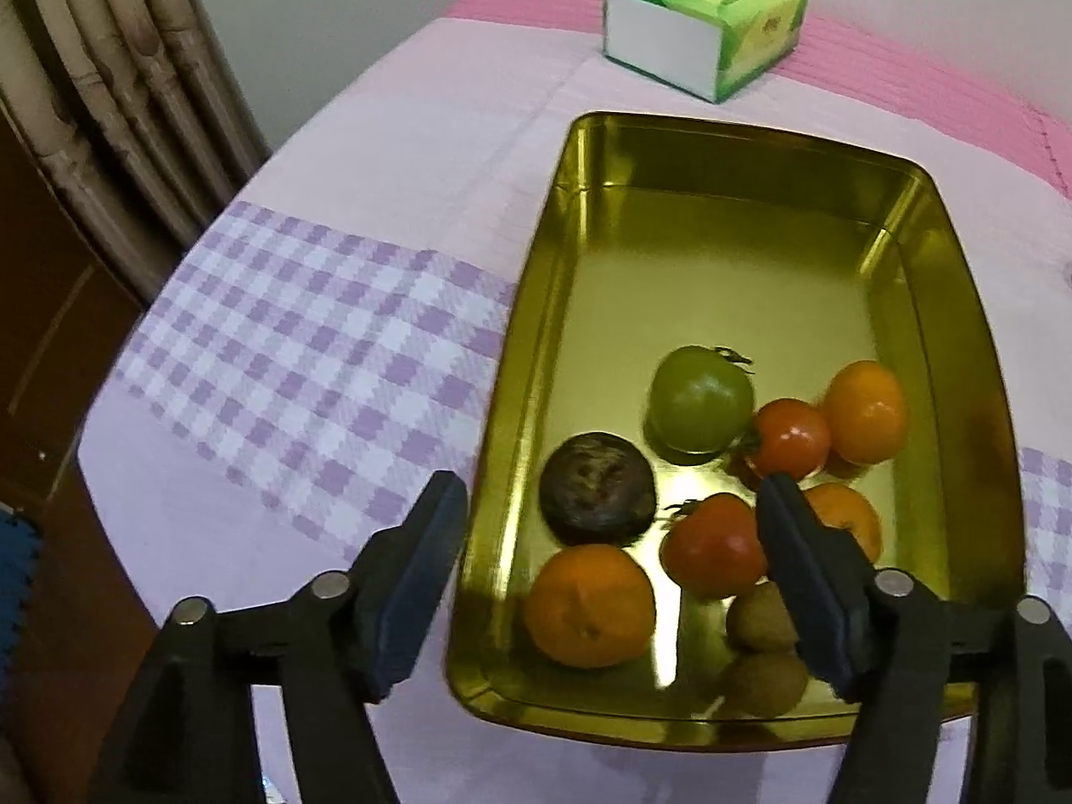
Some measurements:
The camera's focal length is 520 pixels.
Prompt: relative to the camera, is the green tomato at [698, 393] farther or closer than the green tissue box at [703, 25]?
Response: Closer.

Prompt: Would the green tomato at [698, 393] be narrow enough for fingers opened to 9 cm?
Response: Yes.

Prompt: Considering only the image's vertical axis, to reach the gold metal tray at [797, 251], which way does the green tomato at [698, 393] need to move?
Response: Up.

